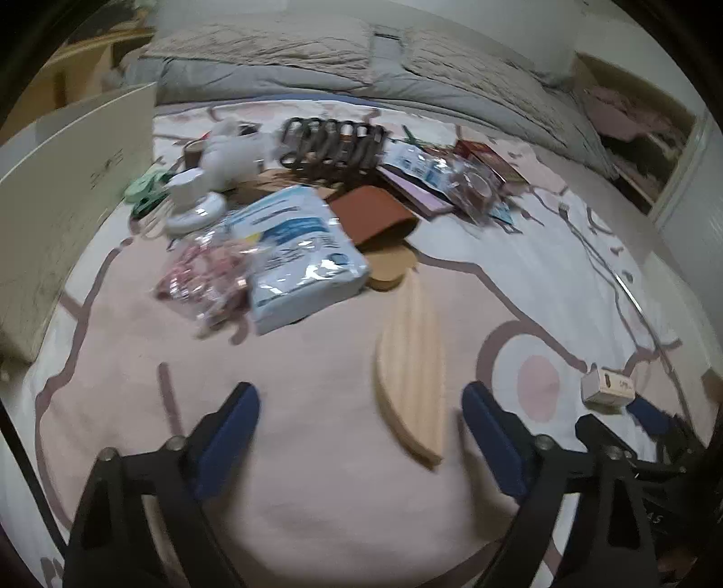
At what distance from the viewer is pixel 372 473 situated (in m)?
0.099

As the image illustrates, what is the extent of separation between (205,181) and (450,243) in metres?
0.188

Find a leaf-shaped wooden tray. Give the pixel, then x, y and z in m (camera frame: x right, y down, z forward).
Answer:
[412, 367], at (0.023, 0.025, 0.117)

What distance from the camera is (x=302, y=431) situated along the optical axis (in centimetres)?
10.6

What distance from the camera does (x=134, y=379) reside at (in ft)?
0.329

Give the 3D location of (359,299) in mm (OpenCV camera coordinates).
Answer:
(0, -6, 153)

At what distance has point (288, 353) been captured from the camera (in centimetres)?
12.8

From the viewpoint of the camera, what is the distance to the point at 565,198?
1.189 feet

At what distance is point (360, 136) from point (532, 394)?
0.220 meters

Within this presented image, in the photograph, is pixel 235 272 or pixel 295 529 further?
pixel 235 272

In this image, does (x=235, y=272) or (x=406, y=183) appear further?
(x=406, y=183)

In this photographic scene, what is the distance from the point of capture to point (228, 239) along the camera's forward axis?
0.490 ft

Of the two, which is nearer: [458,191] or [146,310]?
[146,310]

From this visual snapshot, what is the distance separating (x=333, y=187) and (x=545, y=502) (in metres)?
0.220

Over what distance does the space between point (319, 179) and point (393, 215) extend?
0.279 ft

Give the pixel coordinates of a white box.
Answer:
(68,199)

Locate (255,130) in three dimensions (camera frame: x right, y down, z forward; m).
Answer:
(-0.132, -0.229, 0.283)

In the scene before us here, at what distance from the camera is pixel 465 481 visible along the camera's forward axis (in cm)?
10.0

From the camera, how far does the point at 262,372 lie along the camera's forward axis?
0.119 m
